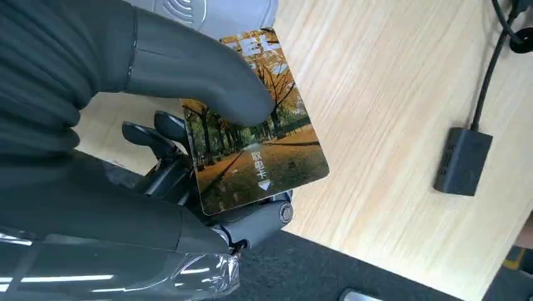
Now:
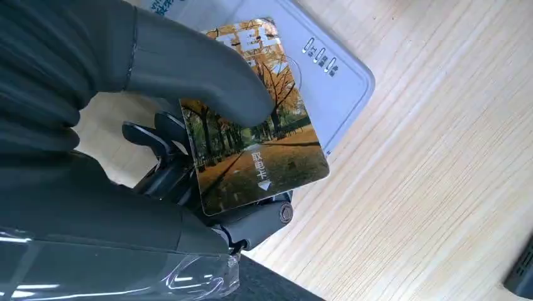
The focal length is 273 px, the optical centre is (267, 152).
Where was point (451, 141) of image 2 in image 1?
[365, 48]
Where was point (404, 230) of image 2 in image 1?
[343, 139]
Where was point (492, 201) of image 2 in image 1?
[412, 103]
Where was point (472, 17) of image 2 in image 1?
out of view
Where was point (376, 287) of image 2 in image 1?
[331, 199]
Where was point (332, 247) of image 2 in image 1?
hidden
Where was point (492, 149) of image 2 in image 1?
[401, 54]
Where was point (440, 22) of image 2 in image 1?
out of view
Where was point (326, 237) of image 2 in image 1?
hidden
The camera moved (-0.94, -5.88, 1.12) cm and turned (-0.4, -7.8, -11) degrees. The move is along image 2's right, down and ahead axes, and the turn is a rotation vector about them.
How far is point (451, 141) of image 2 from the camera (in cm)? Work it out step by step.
Match in image 1: (365, 48)
Lens distortion: small
With the camera's turn undone = (365, 48) rotated by (0.4, 7.8, 11) degrees = (430, 65)
Parallax in y = 65 − 141 = -76 px
Pixels from centre = 65 − 152 = -87 px
Depth = (focal length × move down − pixels from centre × move ahead) / parallax = (273 × (-5.88) − (-87) × 1.12) / (-76) = (-1605.24 − (-97.44)) / (-76) = -1507.8 / (-76) = 19.8 cm
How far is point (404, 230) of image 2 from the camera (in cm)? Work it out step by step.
Match in image 1: (343, 139)
Lens distortion: small
With the camera's turn undone = (343, 139) rotated by (0.4, 7.8, 11) degrees = (386, 156)
Parallax in y = 156 − 230 = -74 px
Pixels from centre = 156 − 152 = 4 px
Depth = (focal length × move down − pixels from centre × move ahead) / parallax = (273 × (-5.88) − 4 × 1.12) / (-74) = (-1605.24 − 4.48) / (-74) = -1609.72 / (-74) = 21.8 cm
